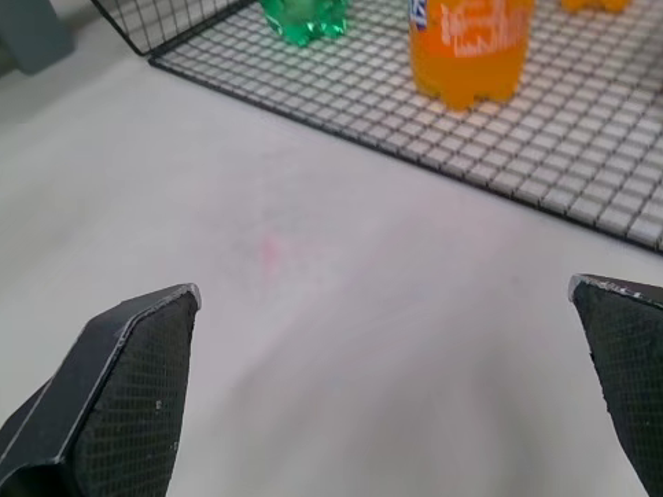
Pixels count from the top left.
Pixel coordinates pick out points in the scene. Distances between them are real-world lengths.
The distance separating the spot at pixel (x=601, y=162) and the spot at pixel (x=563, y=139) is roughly 0.9 inches.
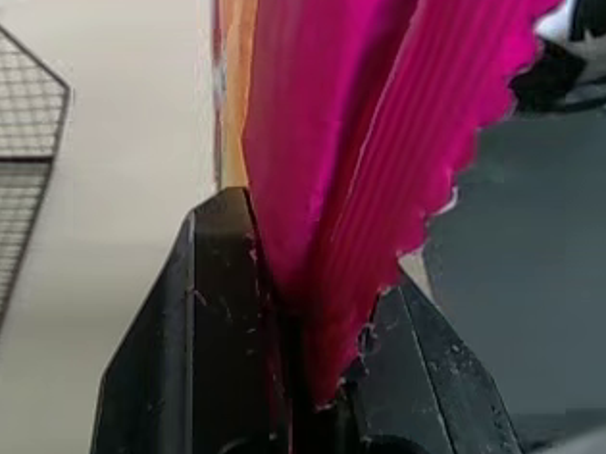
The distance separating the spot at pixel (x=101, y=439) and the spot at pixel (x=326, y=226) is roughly 1.0 inches.
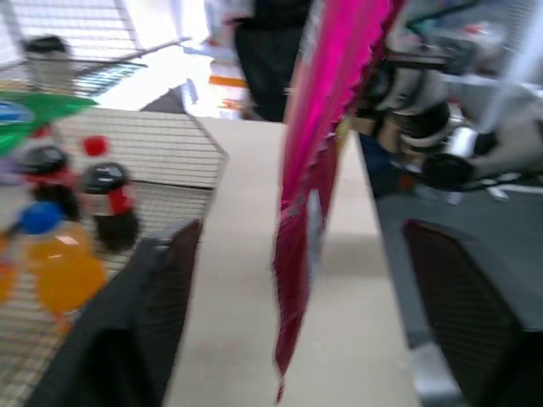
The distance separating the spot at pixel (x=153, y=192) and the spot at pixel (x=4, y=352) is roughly 11.2 inches.
